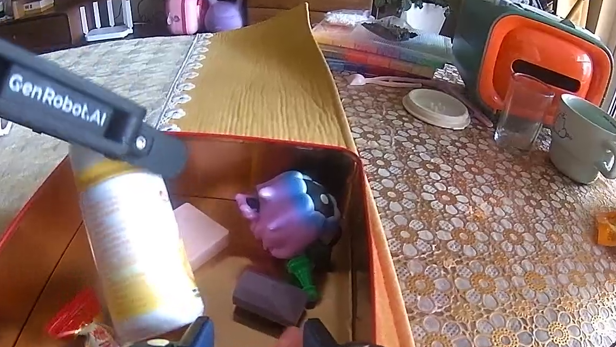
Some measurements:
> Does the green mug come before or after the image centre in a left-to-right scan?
after
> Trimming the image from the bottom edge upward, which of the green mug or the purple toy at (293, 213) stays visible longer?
the green mug
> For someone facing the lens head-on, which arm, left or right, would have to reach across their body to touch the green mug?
right
